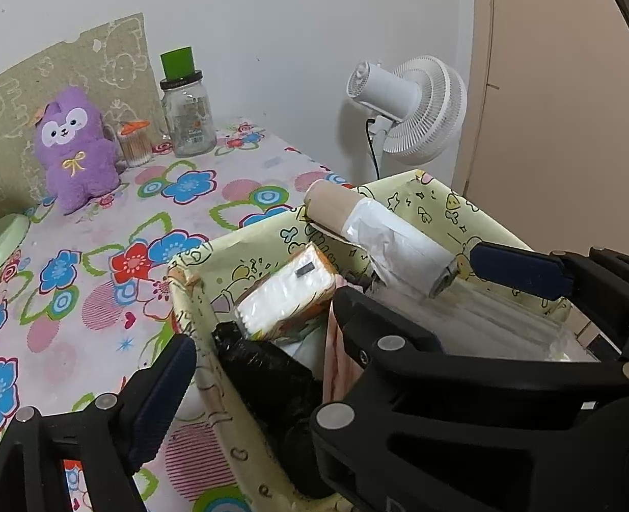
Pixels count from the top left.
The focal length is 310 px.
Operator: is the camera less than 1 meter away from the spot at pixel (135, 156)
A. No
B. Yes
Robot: B
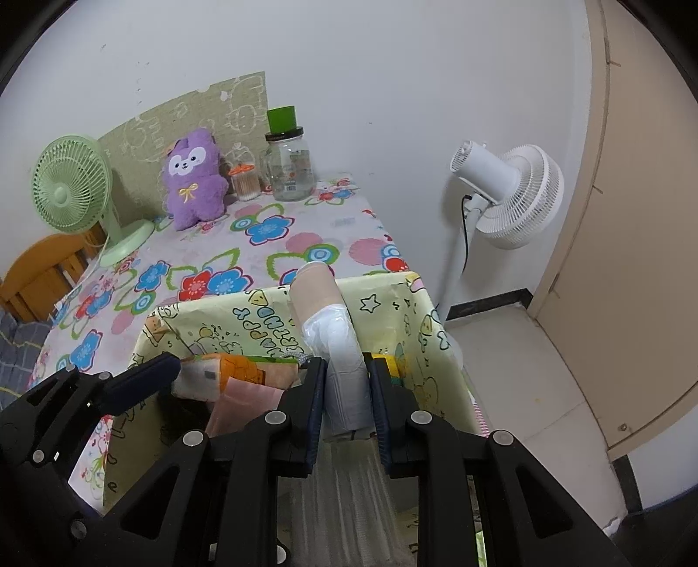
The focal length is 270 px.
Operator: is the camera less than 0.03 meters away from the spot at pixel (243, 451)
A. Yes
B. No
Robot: B
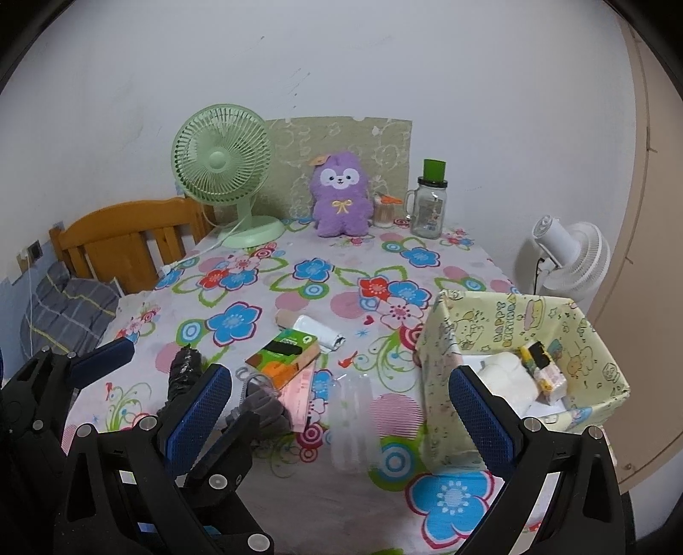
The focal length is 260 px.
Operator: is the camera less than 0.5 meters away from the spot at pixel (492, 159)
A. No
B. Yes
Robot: A
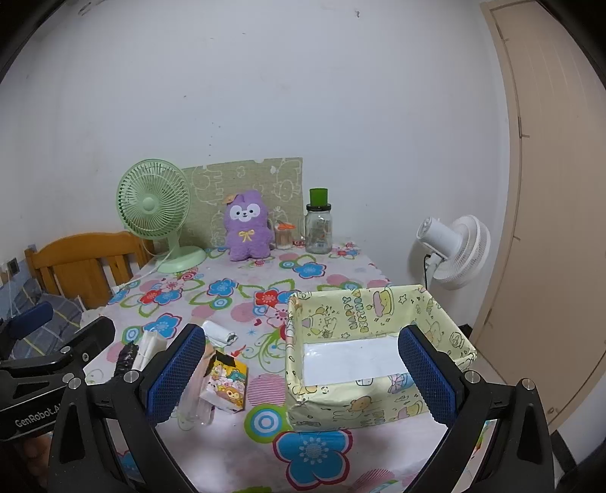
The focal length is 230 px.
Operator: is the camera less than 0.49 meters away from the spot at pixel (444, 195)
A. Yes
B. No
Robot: B
